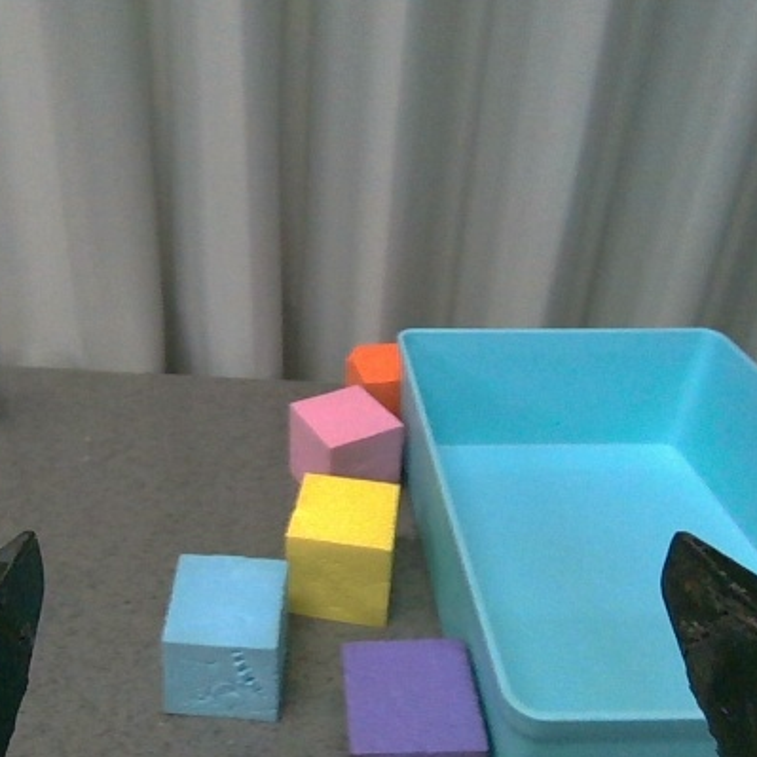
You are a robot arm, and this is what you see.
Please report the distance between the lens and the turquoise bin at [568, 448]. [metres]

0.603 metres

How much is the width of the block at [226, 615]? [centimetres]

6.1 centimetres

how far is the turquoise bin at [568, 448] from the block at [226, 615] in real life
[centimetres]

34.5 centimetres

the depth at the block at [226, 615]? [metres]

0.386 metres

